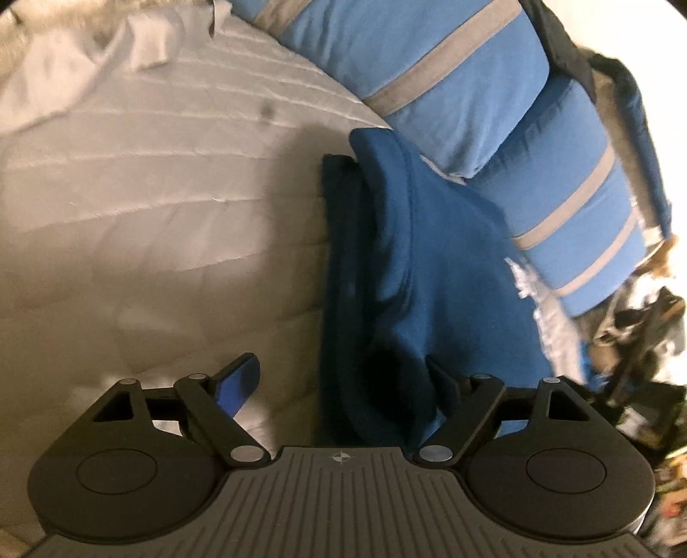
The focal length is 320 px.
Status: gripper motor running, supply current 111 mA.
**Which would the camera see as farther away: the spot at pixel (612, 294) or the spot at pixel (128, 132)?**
The spot at pixel (612, 294)

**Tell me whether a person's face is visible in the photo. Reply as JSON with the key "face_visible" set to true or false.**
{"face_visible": false}

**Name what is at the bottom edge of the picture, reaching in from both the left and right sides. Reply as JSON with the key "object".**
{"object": "black robot gripper"}

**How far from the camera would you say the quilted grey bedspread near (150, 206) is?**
About 149 millimetres

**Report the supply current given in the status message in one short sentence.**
The supply current is 111 mA.

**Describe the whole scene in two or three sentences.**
A dark blue piece of fabric lies crumpled on a pale quilted bed cover, next to blue cushions with grey-beige stripes. The black jaws of a gripper reach in from the bottom edge, and some blurry clutter is visible at the right.

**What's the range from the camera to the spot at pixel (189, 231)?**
About 160 millimetres

